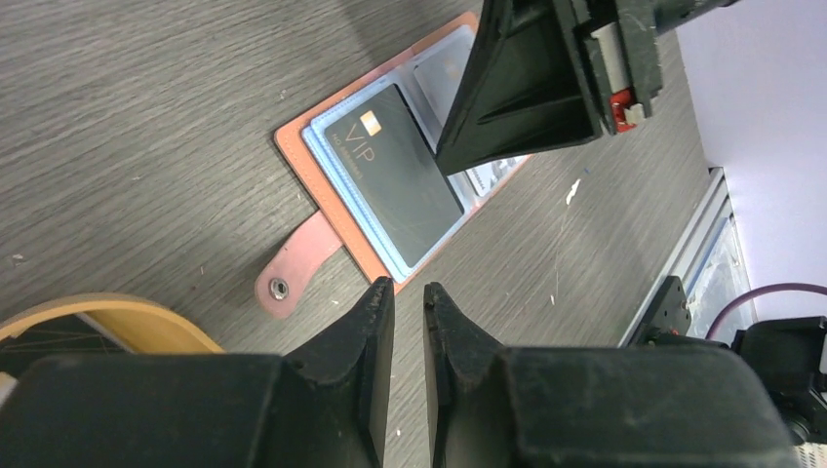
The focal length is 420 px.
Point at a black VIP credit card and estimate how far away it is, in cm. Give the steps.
Location: (374, 136)
Edges: (358, 107), (440, 238)
Span in the image = sqrt((440 - 358)^2 + (238 - 107)^2) = 155 px
True span: about 8.4 cm
Depth = focal length * true span / span in the image = 420 * 8.4 / 155 = 22.8 cm
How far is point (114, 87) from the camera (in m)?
0.156
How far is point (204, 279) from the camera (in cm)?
17.5
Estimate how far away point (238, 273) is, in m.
0.184
